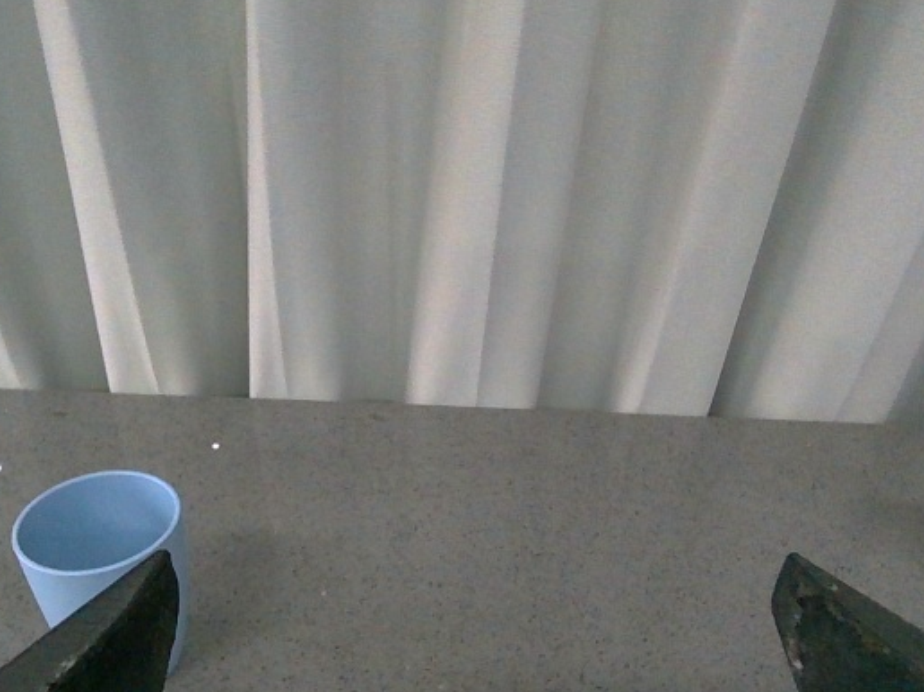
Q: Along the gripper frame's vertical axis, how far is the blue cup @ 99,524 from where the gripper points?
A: Down: 17.0 centimetres.
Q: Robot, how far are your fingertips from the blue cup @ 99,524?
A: Approximately 33.6 centimetres.
